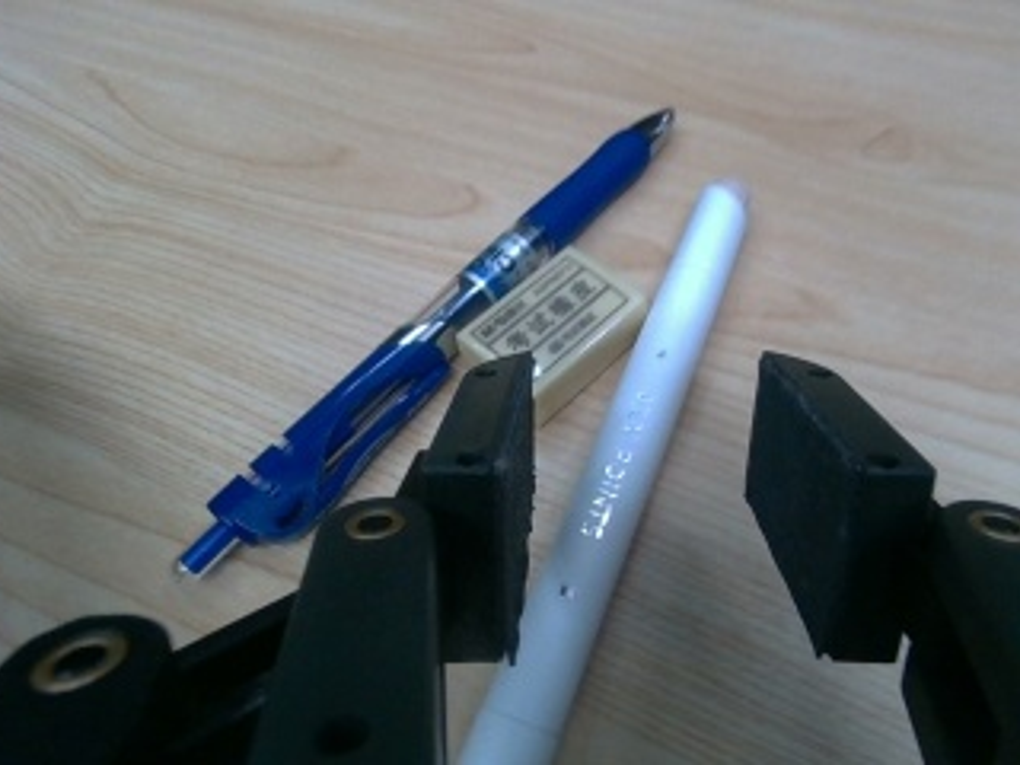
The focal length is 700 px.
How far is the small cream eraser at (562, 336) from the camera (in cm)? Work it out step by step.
Physical size ≈ 2.4 cm
Opposite edges: (514, 288), (597, 371)
Apparent size = √((597 − 514)² + (371 − 288)²) = 117 px
Distance = focal length × physical size / apparent size = 700 × 2.4 / 117 = 14.4 cm
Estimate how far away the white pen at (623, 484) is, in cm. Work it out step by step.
Physical size ≈ 1.2 cm
Opposite edges: (588, 469), (649, 495)
Apparent size = √((649 − 588)² + (495 − 469)²) = 66 px
Distance = focal length × physical size / apparent size = 700 × 1.2 / 66 = 12.7 cm
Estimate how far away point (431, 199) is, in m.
0.174
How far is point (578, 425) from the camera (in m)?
0.137
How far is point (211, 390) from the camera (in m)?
0.146
